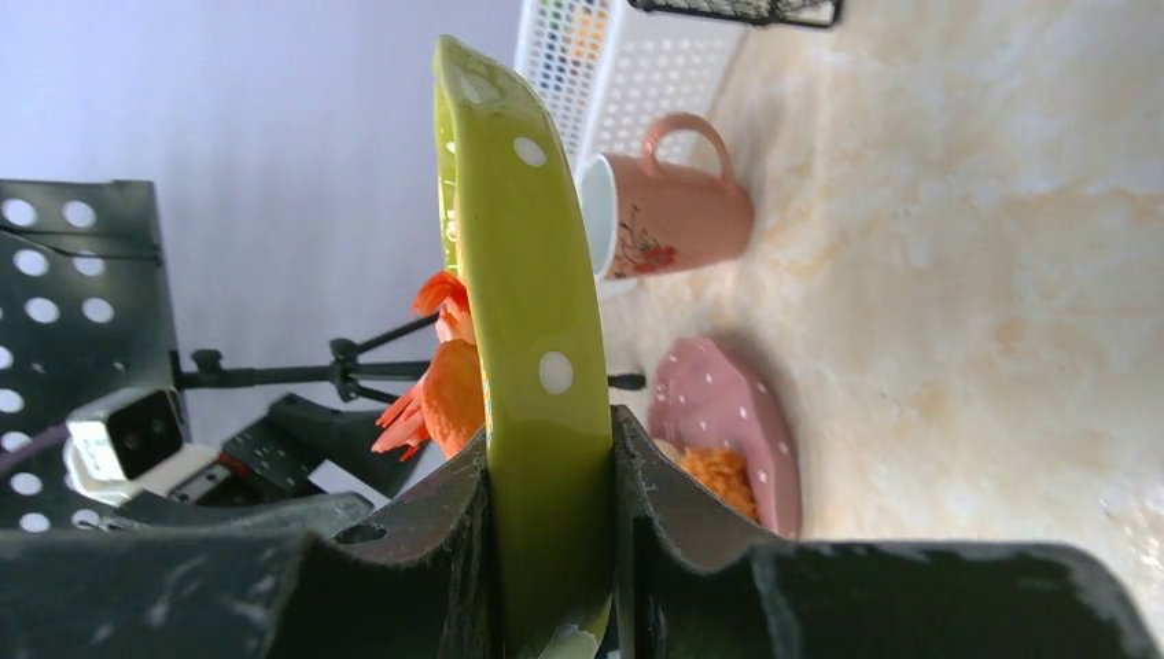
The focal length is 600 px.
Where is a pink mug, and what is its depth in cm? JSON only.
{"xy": [669, 216], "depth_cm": 36.6}
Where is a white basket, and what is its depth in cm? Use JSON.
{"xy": [619, 65], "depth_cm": 35.2}
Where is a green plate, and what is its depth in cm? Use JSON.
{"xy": [511, 216], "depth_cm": 10.7}
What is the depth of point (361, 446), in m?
0.370
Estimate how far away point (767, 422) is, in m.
0.366
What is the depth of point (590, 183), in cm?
41.3
